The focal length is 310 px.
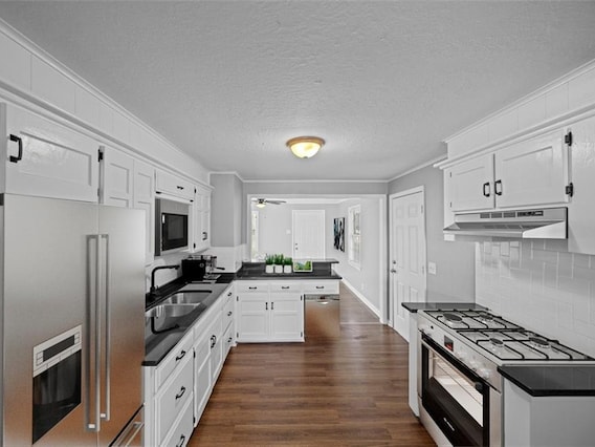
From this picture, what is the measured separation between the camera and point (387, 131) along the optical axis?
8.36 ft

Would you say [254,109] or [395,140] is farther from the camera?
[395,140]

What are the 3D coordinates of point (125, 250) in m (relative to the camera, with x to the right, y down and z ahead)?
(-0.79, 0.12, 1.39)

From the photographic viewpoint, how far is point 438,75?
1599 millimetres

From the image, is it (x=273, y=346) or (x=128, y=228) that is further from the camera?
(x=273, y=346)

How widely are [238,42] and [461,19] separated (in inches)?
33.6

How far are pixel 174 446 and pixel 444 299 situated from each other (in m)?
2.93

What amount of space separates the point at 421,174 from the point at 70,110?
12.1 feet

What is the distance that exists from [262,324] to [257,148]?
2427 mm

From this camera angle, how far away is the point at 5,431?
2.58 feet

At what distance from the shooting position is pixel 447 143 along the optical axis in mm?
2801

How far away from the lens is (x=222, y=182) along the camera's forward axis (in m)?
4.37

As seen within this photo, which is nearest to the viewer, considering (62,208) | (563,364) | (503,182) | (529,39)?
(62,208)

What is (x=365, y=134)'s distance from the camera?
2620mm

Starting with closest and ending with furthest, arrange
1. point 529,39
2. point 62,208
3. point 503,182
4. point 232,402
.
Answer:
point 62,208, point 529,39, point 503,182, point 232,402

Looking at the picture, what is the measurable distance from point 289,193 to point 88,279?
13.2ft

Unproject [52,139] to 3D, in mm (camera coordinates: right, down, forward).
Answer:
(-1098, -378, 1348)

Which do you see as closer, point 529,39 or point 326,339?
point 529,39

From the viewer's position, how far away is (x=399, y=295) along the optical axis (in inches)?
187

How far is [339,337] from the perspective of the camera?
445 centimetres

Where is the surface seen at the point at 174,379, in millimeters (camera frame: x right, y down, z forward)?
(-768, 968, 1904)

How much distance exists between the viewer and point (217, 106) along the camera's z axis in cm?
195

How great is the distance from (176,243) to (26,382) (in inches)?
81.1
